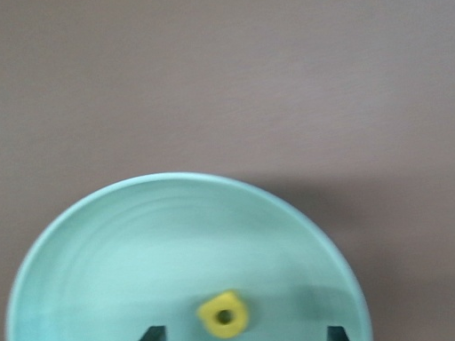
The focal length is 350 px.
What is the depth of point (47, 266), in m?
0.188
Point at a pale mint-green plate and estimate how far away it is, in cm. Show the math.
Pixel: (130, 260)
Edges: (11, 295), (362, 295)
Size in pixels = 362 - 11 = 351 px
Real size ≈ 18.6 cm
Depth = focal length * real size / size in pixels = 350 * 18.6 / 351 = 18.5 cm
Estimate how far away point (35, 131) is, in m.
0.194
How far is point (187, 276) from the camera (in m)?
0.200
